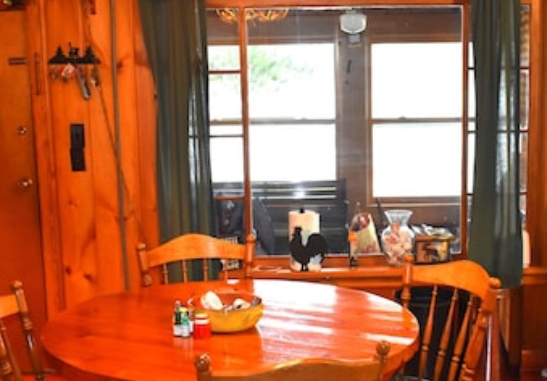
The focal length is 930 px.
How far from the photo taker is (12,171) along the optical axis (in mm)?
4697

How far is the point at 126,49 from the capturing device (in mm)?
4532

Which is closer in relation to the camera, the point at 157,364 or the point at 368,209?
the point at 157,364

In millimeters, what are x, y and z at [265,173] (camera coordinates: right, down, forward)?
(-42, -89, 4936)

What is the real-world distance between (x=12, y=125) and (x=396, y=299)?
2.09 metres

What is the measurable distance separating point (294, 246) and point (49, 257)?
125 centimetres

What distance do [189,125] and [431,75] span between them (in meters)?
1.49

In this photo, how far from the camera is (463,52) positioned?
4573mm

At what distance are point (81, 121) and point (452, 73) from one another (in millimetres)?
1911

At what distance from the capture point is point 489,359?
410 centimetres

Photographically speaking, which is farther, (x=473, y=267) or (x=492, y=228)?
(x=492, y=228)

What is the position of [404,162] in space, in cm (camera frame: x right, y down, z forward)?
(74, -16, 526)

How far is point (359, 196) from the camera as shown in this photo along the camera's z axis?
5163 millimetres

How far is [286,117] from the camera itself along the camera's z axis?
17.0 feet

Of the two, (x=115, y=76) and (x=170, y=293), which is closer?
(x=170, y=293)

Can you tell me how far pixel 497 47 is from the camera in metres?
4.35

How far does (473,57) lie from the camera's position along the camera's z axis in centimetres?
442

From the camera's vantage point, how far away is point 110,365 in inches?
102

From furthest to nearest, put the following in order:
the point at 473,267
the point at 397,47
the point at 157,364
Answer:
the point at 397,47, the point at 473,267, the point at 157,364

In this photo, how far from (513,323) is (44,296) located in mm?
2350

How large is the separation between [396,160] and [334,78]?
584 millimetres

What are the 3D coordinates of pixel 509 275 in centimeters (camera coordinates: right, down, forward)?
(112, 40, 437)

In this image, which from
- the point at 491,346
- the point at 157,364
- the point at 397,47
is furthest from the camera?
the point at 397,47
